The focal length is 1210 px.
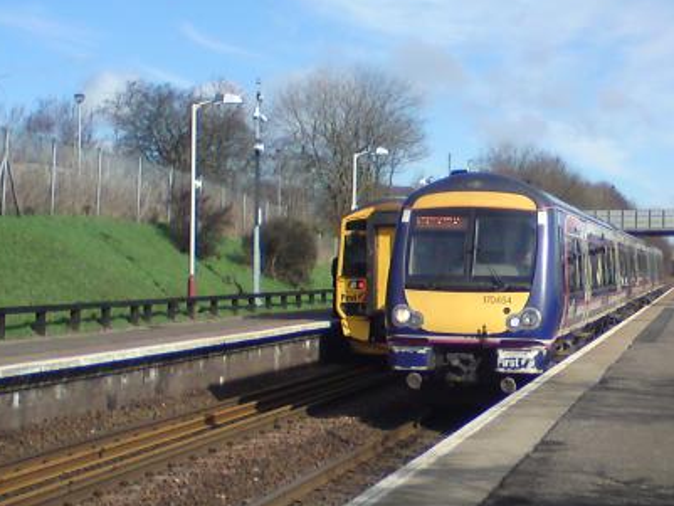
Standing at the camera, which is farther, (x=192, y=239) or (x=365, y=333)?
(x=192, y=239)

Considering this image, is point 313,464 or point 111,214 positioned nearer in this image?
point 313,464

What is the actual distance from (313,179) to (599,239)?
49.3 meters

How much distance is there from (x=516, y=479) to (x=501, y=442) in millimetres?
2025

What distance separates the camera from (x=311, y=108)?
7251 cm

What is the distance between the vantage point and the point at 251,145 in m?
75.6

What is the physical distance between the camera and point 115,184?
166ft

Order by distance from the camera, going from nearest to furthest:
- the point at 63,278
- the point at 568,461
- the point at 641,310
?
the point at 568,461, the point at 63,278, the point at 641,310

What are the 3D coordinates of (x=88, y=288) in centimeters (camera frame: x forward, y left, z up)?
(3892, 773, -112)

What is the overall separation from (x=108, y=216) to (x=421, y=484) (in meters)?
41.1

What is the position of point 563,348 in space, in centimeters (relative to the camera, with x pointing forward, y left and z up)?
(2210, -418, -177)

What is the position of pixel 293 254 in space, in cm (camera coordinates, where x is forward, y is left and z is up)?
(5703, 201, -9)

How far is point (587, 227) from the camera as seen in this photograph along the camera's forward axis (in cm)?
2187

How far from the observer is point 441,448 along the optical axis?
11479 millimetres

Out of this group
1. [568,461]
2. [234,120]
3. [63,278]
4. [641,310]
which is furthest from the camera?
[234,120]

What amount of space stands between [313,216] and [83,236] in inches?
866

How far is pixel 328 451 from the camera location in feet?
52.3

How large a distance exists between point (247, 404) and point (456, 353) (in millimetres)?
4293

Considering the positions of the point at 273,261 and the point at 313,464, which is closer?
the point at 313,464

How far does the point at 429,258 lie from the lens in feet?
55.2

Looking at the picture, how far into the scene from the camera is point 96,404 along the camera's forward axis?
1903cm

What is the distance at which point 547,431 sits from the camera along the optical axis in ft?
41.5

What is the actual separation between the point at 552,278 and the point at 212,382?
887cm
